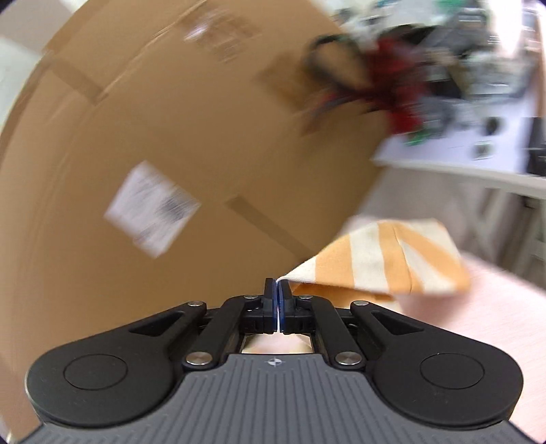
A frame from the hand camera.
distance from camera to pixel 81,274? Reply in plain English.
That's 27.1 cm.

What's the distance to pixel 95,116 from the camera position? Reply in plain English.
Roughly 22.5 cm.

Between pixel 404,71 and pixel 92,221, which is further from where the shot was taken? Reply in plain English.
Pixel 92,221 sits farther back.

